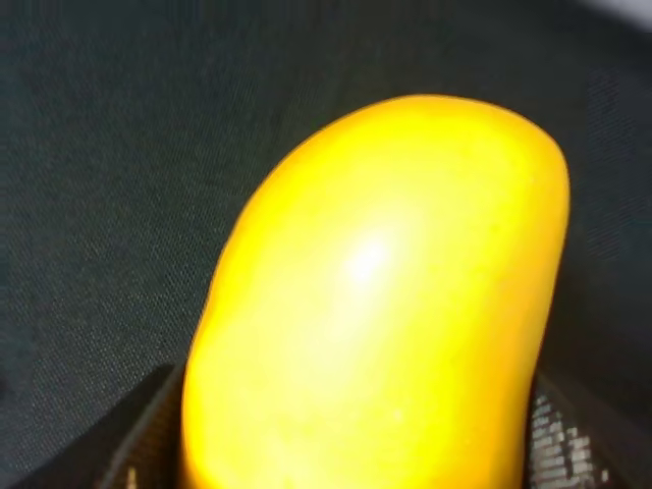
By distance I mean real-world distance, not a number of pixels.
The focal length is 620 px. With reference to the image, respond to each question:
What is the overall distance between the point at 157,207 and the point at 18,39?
0.090m

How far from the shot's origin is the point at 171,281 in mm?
279

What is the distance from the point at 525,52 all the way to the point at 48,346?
249 millimetres

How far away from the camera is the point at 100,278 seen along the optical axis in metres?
0.277

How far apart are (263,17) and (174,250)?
0.355 feet

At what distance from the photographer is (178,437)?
10.6cm

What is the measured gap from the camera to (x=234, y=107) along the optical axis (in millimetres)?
272

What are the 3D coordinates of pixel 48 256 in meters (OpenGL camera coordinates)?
(-0.123, -0.005, -0.275)

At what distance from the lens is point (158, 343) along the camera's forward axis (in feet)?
0.922

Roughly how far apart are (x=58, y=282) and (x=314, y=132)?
0.131 meters

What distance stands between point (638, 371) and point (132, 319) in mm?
235

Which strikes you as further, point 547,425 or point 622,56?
point 622,56

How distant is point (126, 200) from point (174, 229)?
24 mm

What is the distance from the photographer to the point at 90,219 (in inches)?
10.81

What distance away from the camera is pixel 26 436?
282 mm

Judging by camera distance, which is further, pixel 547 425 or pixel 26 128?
pixel 26 128

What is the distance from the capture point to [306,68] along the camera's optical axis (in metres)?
0.272

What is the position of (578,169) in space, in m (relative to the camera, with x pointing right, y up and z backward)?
(0.113, 0.034, -0.284)

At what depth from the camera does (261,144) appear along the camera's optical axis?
10.81 inches

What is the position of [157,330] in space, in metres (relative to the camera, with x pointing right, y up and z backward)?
(-0.077, -0.038, -0.281)
